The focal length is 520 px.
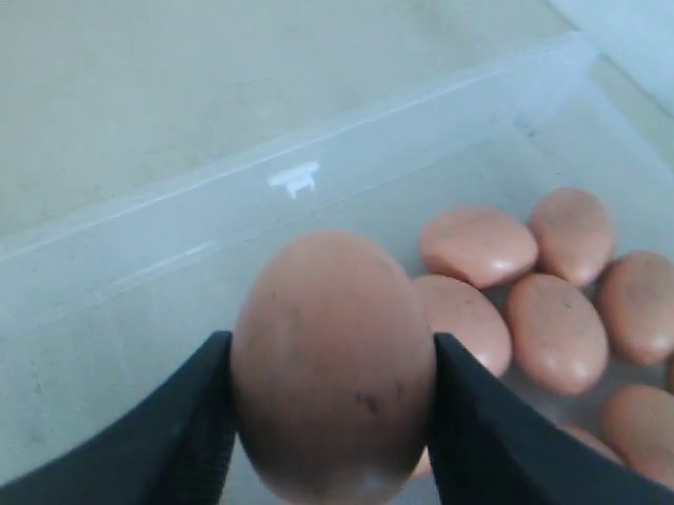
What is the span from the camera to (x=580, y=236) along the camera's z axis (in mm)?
255

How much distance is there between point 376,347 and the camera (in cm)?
9.6

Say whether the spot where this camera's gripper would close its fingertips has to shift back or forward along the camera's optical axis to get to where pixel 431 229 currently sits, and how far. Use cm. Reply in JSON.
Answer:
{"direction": "forward", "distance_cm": 13.8}

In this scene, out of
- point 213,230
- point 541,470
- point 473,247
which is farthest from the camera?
point 213,230

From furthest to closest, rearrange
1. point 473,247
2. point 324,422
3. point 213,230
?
point 213,230 → point 473,247 → point 324,422

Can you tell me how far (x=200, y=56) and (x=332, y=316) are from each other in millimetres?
306

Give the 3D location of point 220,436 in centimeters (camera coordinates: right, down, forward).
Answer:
(-2.2, 4.0, 10.1)

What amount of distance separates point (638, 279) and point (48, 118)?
34.1 cm

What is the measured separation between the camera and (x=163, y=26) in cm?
36.6

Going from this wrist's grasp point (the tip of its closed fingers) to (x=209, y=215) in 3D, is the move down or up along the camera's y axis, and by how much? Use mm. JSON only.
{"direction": "up", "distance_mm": 40}

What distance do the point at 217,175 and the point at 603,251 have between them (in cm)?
18.9

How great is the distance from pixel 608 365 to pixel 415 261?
0.11 metres

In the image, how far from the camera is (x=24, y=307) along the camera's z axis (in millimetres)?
265

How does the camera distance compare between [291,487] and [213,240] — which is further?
[213,240]

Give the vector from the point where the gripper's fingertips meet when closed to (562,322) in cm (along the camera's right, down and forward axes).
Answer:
(10.2, 0.9, 11.2)

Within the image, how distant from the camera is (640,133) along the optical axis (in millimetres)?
353

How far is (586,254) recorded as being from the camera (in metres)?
0.25

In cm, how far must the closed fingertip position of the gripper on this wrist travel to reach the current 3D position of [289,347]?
2.8

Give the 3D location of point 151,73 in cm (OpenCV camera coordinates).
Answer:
(-12.2, -10.5, 34.6)

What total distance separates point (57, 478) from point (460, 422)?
0.06m

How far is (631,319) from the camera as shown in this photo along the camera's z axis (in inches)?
9.48

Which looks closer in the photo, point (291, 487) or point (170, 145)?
point (291, 487)

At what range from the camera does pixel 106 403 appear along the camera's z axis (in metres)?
0.25

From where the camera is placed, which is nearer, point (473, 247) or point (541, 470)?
point (541, 470)

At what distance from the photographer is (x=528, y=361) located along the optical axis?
23.3 cm

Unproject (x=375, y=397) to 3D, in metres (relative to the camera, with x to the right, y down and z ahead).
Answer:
(0.007, 0.030, 0.093)
